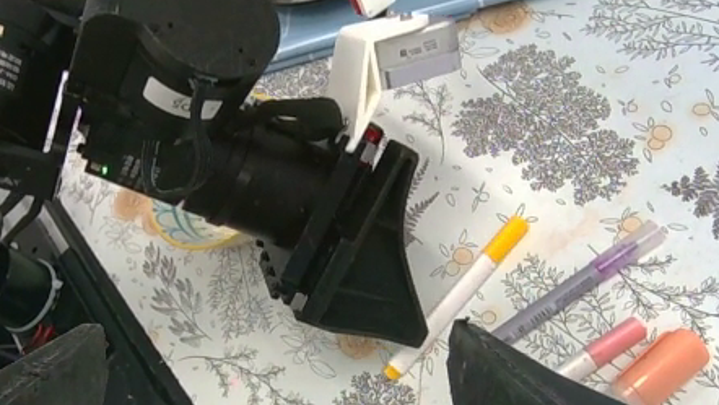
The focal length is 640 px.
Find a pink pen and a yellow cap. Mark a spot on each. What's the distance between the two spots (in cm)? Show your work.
Pink pen: pixel (628, 334), depth ≈ 32.6 cm
Yellow cap: pixel (516, 228), depth ≈ 38.2 cm
Gap in the image plane ≈ 6.8 cm
Depth gap = 38.2 − 32.6 = 5.6 cm
Distance = √(gap in the image plane² + depth gap²) = √(6.8² + 5.6²) = 8.8 cm
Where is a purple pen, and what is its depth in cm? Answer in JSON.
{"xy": [643, 241], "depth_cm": 34.2}
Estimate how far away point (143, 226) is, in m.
0.537
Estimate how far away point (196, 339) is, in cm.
46.5
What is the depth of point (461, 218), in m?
0.404
